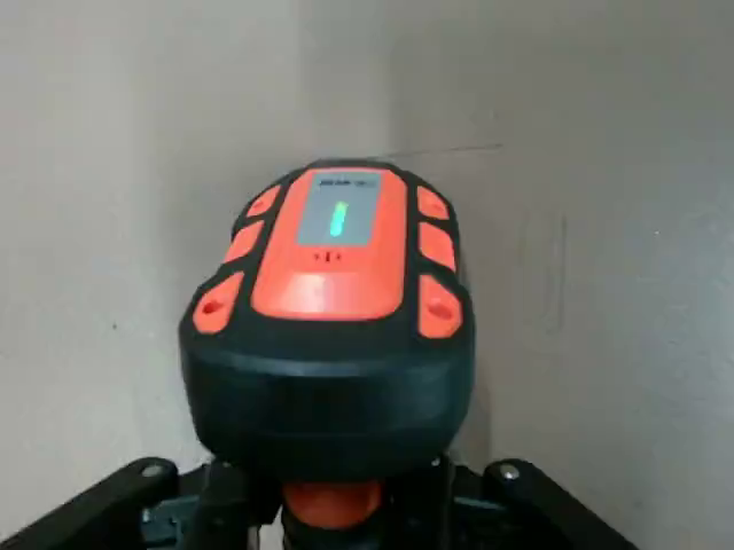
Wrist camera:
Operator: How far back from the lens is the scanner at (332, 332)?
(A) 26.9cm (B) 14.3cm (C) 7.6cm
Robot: (C)
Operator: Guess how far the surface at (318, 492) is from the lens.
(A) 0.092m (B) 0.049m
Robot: (A)
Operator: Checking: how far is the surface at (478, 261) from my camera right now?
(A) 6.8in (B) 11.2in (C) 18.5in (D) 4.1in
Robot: (A)
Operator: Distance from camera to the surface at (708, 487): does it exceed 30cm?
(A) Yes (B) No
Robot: (B)
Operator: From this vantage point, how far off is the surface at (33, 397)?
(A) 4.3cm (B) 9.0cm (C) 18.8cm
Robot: (C)
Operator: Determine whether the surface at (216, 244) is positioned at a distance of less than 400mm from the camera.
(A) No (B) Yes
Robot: (B)
